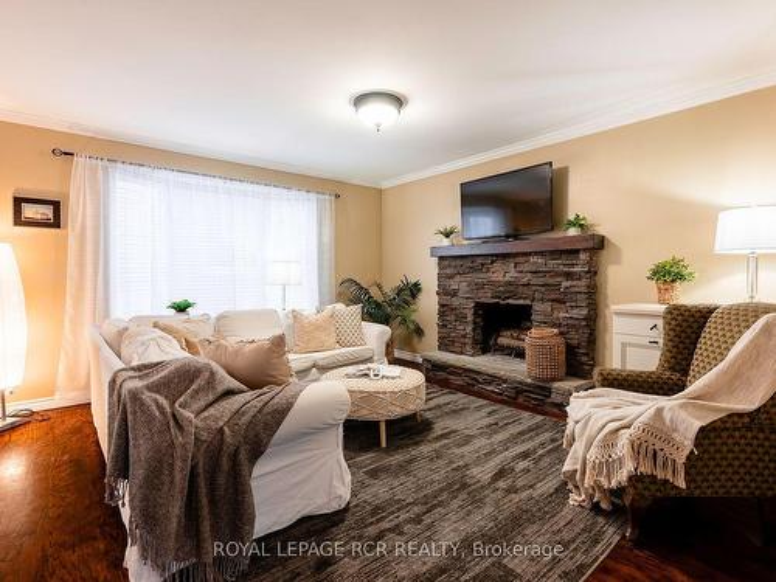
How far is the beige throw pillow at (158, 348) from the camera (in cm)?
210.7
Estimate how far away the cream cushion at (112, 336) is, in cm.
254.2
